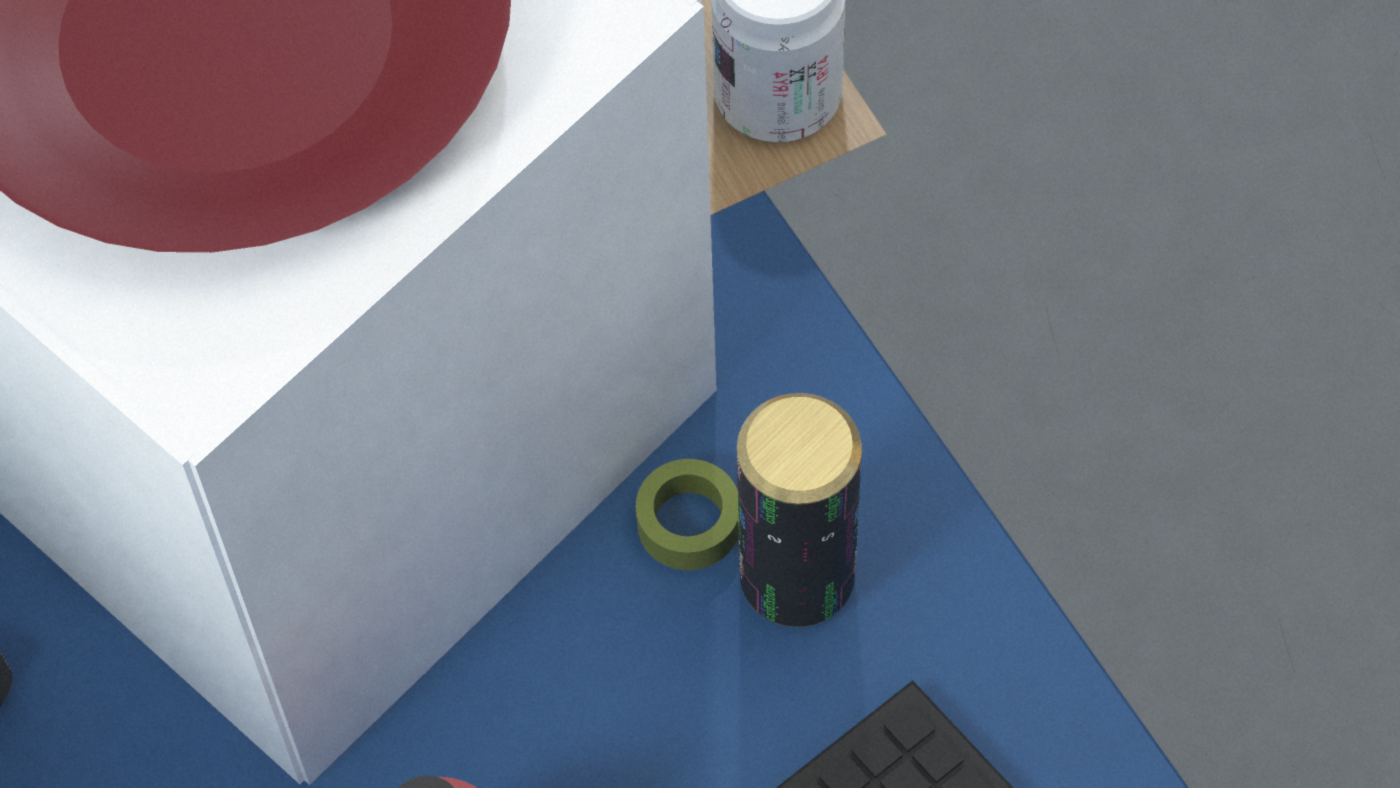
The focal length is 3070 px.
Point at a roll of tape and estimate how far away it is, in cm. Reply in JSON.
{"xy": [681, 483], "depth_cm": 142.9}
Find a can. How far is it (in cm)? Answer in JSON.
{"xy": [798, 508], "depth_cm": 129.4}
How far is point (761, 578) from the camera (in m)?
1.368
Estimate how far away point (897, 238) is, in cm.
238.9
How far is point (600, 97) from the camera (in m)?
1.173
